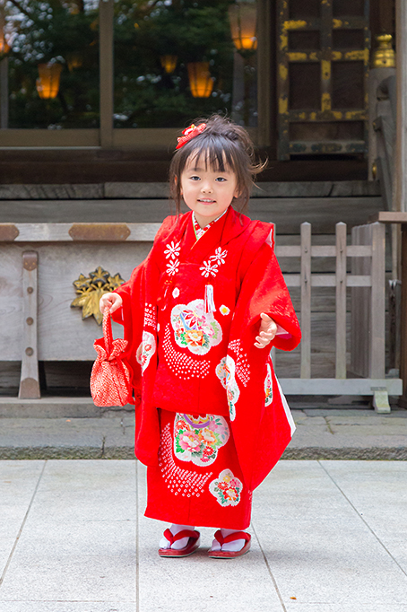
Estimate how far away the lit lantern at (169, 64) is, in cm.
809.4
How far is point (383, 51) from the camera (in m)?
6.898
